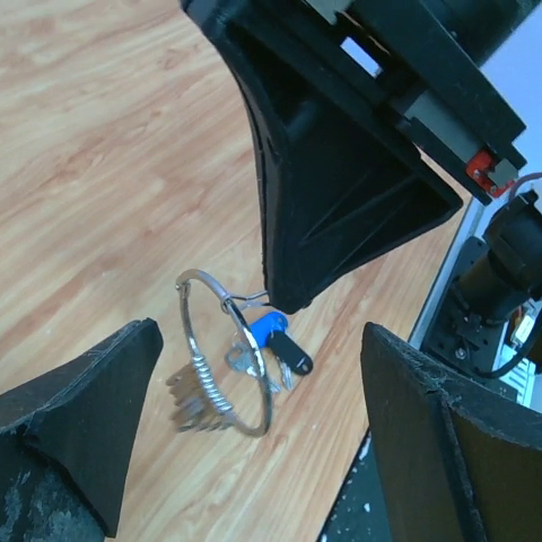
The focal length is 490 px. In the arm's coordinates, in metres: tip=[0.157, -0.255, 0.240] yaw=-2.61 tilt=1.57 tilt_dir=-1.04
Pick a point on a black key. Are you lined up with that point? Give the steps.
Black key: at (283, 349)
Spot straight below the gripper: (162, 514)
Error right in the picture ≈ 0.086 m
Error up in the picture ≈ 0.137 m
Picture right, in the arm's axes = (cos(yaw), sin(yaw)) = (cos(-2.61), sin(-2.61)) = (-0.862, -0.507)
Picture up, in the arm's axes = (-sin(yaw), cos(yaw)) = (0.507, -0.862)
Move = error right × picture right + error up × picture up = 0.086 × (-0.862, -0.507) + 0.137 × (0.507, -0.862) = (-0.005, -0.162) m
Target = tip + move = (0.157, -0.255) + (-0.005, -0.162) = (0.152, -0.417) m
Length of the move = √((-0.005)² + (-0.162)²) = 0.162 m
Lined up (within 0.02 m)? 0.162 ≥ 0.02, so no
